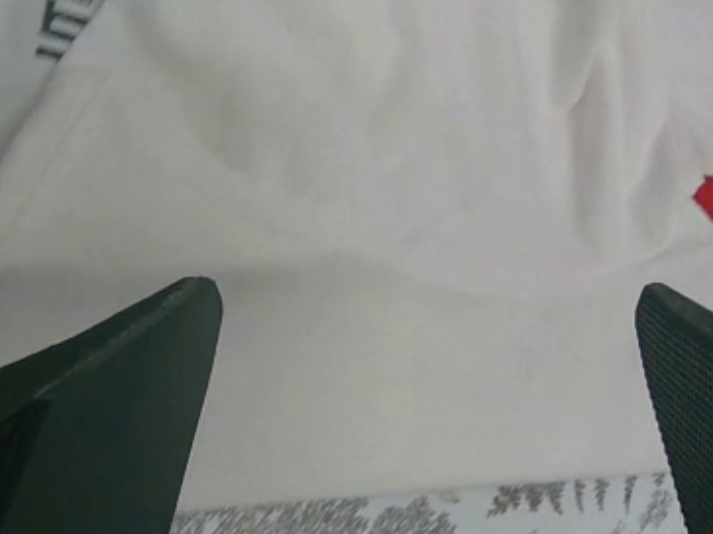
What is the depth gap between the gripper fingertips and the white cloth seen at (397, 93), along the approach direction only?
0.106 meters

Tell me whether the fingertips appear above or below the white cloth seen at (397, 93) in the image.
below

